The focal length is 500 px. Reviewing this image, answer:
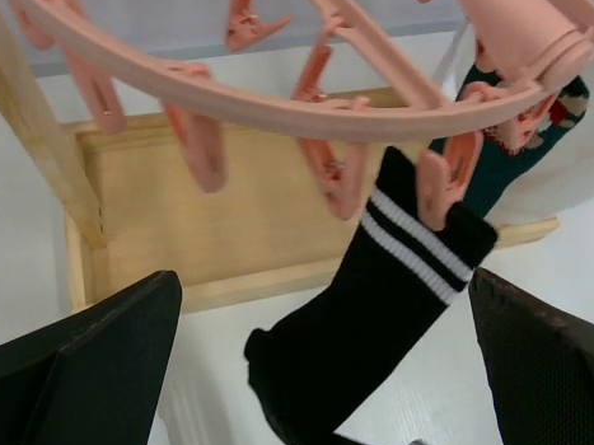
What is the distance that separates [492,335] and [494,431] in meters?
0.494

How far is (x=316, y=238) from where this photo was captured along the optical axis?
61.0 cm

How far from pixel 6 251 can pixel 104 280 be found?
116mm

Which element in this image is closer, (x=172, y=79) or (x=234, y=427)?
(x=172, y=79)

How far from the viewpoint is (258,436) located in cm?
51.5

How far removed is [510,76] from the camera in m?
0.205

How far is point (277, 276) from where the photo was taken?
0.535 m

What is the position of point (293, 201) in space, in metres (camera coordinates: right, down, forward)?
(-0.005, -0.026, 0.628)

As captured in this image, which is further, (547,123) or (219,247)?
(219,247)

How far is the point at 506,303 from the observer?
0.116 m

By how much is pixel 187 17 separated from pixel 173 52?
0.198 ft

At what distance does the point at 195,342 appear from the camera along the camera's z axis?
1.796 ft

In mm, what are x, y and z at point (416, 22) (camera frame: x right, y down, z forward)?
(194, -325, 794)

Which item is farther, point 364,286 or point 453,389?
point 453,389

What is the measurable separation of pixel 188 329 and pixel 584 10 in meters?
0.467

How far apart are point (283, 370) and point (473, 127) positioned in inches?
7.84

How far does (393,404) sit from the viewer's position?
21.39 inches

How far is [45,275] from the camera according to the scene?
55.9cm

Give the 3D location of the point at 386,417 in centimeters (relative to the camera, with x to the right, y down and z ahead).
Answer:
(9.7, 21.2, 53.7)

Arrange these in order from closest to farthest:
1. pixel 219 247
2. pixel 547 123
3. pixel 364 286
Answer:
pixel 364 286 < pixel 547 123 < pixel 219 247

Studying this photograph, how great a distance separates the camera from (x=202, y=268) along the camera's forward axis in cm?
57.8

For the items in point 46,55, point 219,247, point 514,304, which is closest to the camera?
point 514,304

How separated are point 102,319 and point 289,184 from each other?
0.535 metres
